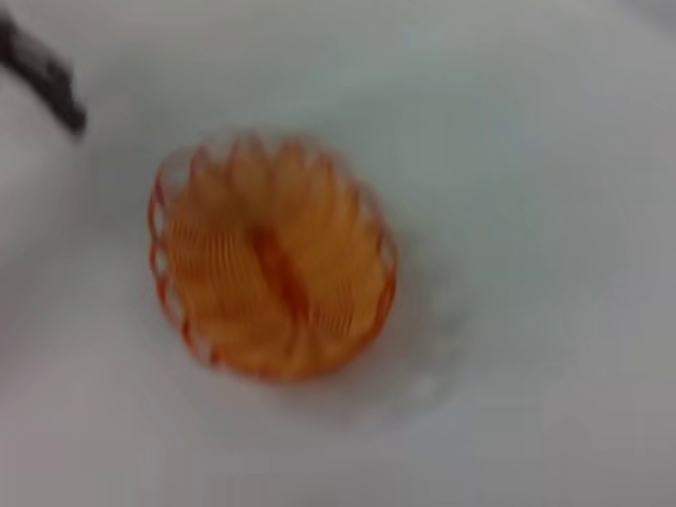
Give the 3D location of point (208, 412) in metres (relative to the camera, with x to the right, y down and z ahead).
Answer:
(-0.071, 0.082, 0.336)

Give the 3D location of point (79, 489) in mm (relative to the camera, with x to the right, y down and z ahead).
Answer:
(-133, 118, 324)

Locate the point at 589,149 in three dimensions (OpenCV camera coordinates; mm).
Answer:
(151, -65, 399)

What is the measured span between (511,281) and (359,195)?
0.108 m

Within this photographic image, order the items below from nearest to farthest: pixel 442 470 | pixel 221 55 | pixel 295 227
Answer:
pixel 442 470 → pixel 295 227 → pixel 221 55

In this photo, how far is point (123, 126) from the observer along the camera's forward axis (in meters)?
0.472

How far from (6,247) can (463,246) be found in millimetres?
292

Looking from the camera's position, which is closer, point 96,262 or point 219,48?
point 96,262

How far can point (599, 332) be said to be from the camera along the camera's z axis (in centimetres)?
33.1

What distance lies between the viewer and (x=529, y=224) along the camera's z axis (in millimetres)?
373

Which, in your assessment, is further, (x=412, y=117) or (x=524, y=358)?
(x=412, y=117)

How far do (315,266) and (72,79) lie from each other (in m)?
0.283

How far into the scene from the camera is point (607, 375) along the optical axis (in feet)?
1.043

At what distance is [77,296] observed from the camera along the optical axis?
0.390m

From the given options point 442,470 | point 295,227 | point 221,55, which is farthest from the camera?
point 221,55

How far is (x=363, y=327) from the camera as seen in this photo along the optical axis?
0.345 meters

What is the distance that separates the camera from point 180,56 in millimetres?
509

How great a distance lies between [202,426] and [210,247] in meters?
0.103

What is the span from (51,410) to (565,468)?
0.872 ft

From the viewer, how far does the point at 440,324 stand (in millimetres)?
345

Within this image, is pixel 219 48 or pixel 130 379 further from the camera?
pixel 219 48

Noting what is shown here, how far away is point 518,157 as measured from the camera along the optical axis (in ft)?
1.321
